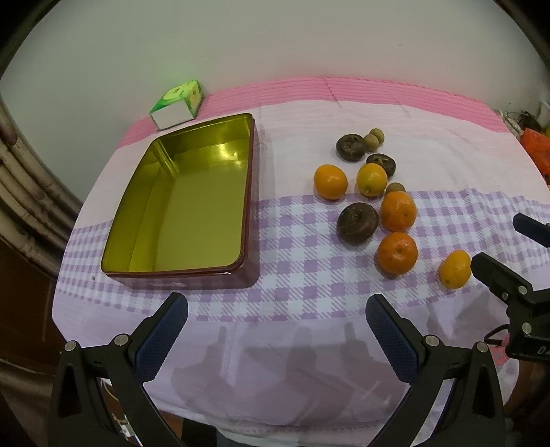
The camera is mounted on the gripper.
> Give the depth of point (226, 279) relative to the camera. Reply in plain English.
The depth is 16.9 centimeters.
> Give the depth of point (293, 224) relative to the camera. Reply in plain English.
The depth is 22.3 centimeters.
> Give the depth of point (181, 370) relative to the camera. Reply in plain English.
The depth is 15.8 centimeters.
> Give the depth of point (355, 112) relative to the camera. Reply in plain English.
The depth is 32.2 centimeters.
> Give the depth of point (377, 292) relative to the camera. Reply in plain English.
The depth is 17.3 centimeters.
> Give the depth of point (204, 375) relative to the camera. Reply in plain English.
The depth is 15.4 centimeters.
> Find the depth of point (193, 210). Reply in plain English.
It's roughly 25.1 centimeters from the lens.
